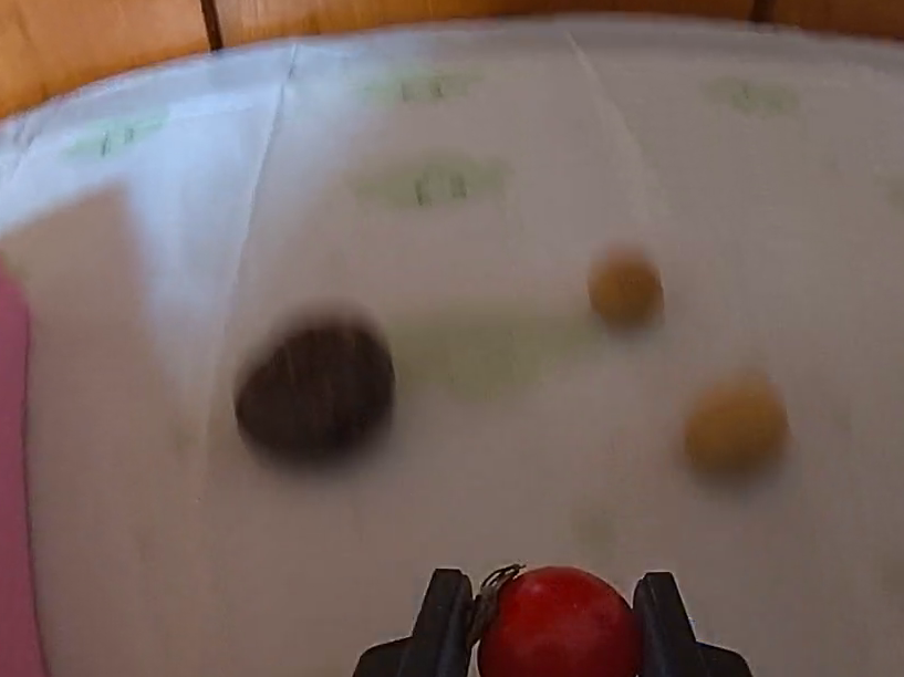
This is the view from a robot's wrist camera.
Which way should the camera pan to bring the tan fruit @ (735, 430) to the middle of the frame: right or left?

right

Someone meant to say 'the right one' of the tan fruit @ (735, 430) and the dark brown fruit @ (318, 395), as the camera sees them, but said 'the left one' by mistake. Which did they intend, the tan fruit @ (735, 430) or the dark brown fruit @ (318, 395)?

the tan fruit

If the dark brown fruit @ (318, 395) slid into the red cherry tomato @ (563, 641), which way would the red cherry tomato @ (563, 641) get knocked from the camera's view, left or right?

right

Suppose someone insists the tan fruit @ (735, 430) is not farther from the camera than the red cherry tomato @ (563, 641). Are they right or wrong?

wrong

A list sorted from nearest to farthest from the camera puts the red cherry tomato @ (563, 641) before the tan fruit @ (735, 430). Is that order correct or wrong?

correct

